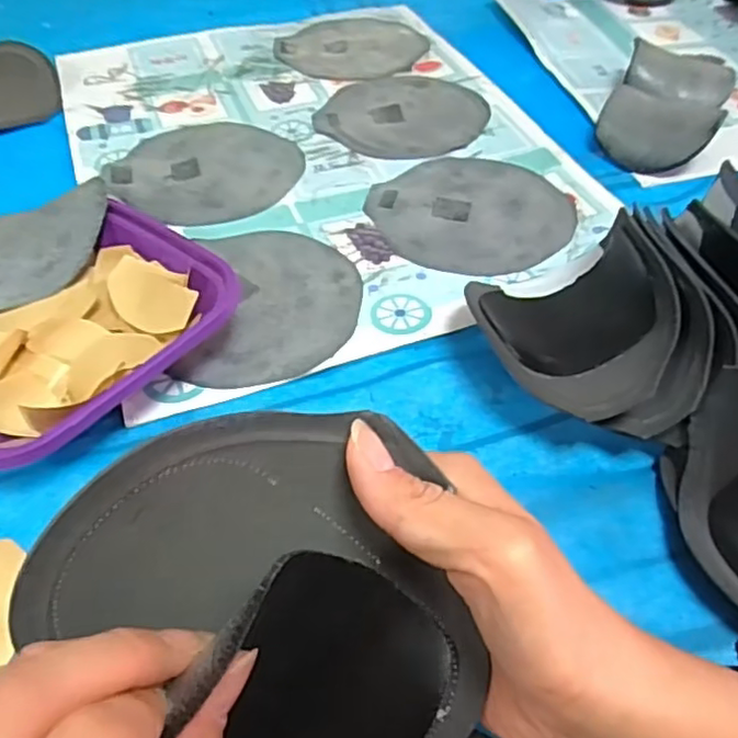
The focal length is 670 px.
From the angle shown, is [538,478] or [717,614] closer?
[717,614]

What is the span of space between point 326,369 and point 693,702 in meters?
0.290

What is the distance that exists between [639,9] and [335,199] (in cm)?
53.3

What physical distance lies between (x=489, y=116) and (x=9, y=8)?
2.084 ft

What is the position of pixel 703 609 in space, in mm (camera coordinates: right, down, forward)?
(160, 115, 305)

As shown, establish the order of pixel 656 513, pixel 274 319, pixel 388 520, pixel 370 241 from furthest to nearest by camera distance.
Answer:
1. pixel 370 241
2. pixel 274 319
3. pixel 656 513
4. pixel 388 520

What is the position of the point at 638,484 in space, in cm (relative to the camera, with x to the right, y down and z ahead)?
(14.7, 6.3, 35.6)

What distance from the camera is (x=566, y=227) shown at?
51.6 centimetres

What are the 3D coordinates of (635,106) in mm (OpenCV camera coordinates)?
(225, -218, 581)

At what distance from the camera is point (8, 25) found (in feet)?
2.764

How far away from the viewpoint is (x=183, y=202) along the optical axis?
0.553 metres

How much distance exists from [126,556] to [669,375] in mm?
278

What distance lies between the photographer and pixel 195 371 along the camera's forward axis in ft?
1.395

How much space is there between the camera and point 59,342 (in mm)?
418

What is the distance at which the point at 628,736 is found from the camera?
0.173m

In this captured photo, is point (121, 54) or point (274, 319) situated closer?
point (274, 319)

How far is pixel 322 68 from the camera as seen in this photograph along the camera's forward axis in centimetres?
73.3

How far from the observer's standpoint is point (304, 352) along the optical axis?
0.432m

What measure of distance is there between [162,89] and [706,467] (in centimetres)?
61.6

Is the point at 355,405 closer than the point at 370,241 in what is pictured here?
Yes

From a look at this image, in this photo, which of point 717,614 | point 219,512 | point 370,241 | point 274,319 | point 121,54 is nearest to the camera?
point 219,512

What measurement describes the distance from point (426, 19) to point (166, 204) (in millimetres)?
445

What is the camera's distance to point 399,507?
18.3cm
